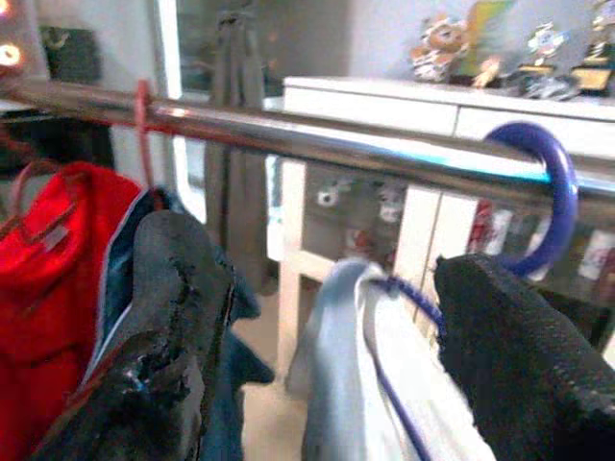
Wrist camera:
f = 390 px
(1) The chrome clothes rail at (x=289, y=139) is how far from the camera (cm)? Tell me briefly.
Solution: The chrome clothes rail at (x=289, y=139) sits about 16.2 centimetres away.
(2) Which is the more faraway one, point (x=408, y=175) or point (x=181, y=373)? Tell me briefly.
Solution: Looks like point (x=408, y=175).
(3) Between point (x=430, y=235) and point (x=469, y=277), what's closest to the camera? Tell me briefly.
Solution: Point (x=469, y=277).
